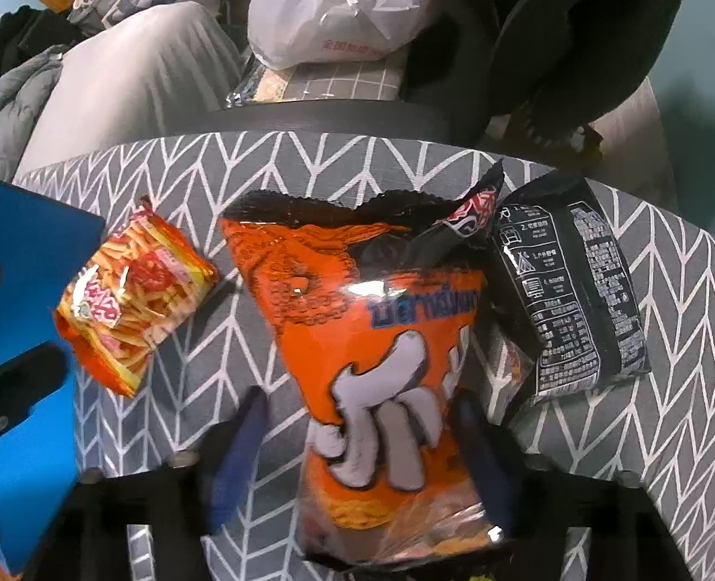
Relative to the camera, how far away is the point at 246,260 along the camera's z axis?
104mm

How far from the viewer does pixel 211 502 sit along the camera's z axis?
6.0cm

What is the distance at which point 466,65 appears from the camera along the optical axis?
39.6 cm

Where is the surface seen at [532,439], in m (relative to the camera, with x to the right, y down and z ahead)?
(0.085, 0.071, 0.136)

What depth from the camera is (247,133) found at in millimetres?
185

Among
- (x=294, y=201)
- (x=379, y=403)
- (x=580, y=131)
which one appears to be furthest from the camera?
(x=580, y=131)

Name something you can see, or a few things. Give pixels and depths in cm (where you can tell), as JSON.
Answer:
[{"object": "white chevron cloth", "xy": [699, 337]}, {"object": "black printed packet", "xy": [568, 304], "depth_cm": 11.4}]

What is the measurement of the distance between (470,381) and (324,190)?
0.118 m

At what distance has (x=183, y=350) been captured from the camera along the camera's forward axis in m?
0.174

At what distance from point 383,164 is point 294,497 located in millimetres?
179

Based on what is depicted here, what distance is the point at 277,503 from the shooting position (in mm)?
154

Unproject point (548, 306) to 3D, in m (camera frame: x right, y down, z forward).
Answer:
(0.071, 0.005, 0.112)

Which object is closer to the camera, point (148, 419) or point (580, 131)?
point (148, 419)

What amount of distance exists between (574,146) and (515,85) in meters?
0.589

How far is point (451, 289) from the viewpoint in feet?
0.296

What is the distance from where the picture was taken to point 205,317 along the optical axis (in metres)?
0.173

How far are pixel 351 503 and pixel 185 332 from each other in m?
0.138
